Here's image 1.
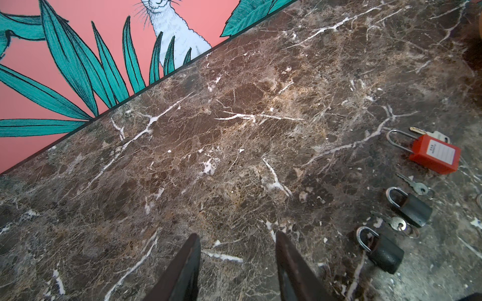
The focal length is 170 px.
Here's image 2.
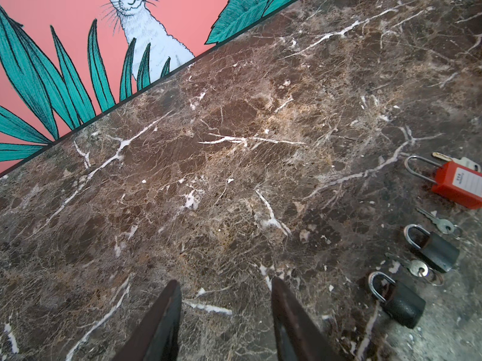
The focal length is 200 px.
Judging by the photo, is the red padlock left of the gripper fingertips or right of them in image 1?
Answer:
right
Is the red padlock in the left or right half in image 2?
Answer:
right
